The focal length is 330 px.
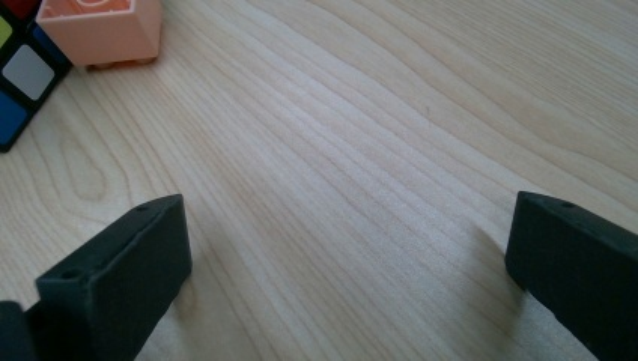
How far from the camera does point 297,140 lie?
0.115 metres

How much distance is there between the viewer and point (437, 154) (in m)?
0.113

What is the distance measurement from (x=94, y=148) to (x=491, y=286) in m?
0.136

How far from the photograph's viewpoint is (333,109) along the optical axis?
0.400 ft

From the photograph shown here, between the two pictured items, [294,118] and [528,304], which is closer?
[528,304]

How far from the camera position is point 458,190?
10.7 cm

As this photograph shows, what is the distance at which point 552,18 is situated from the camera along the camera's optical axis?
0.478 feet

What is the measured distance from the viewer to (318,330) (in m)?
0.088

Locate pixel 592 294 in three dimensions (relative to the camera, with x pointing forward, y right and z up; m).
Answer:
(0.062, 0.052, -0.022)

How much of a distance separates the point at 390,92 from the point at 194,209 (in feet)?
0.271

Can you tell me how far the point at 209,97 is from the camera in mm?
125

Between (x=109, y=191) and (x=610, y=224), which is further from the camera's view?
(x=109, y=191)

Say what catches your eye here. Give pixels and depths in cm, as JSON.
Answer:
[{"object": "peach block", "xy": [101, 29], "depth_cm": 11.3}, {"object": "cube", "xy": [23, 71], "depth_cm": 11.4}]

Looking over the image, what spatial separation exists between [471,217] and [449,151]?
0.081 ft

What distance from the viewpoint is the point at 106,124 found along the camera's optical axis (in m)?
0.119

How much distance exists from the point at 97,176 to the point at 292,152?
66 millimetres

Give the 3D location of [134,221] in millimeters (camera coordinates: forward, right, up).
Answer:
(67, -38, -8)

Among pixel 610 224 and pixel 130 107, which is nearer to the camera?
pixel 610 224
